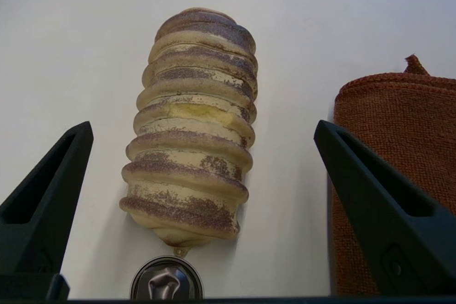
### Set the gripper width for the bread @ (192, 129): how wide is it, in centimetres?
6.7 cm.

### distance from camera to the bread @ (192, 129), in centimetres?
14.6 cm.

